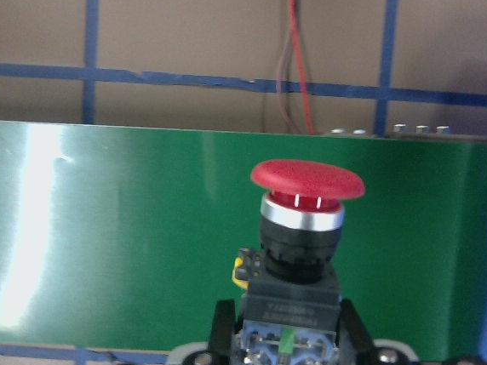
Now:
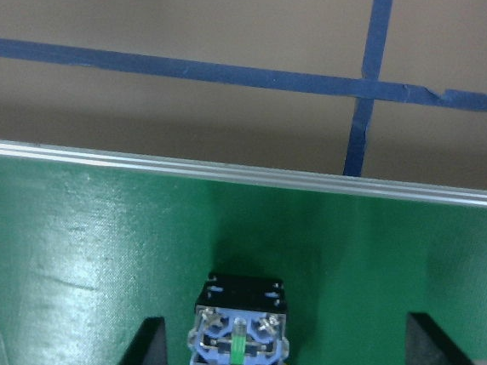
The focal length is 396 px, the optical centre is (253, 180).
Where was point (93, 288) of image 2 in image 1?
out of view
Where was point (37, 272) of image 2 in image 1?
out of view
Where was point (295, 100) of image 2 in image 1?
[42, 83]
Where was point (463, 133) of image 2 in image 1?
[158, 100]
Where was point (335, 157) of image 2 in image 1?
[73, 121]
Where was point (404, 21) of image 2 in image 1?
[108, 28]
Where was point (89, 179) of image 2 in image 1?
out of view
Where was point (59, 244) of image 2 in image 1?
out of view
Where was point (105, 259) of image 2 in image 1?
out of view
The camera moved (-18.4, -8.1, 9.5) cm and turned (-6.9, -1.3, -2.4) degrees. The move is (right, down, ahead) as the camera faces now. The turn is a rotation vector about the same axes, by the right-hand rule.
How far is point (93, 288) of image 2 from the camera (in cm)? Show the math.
Match in image 1: out of view, so can't triangulate
Estimated depth ≈ 17.3 cm
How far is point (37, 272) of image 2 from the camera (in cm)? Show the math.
Match in image 1: out of view, so can't triangulate
Estimated depth ≈ 17.3 cm
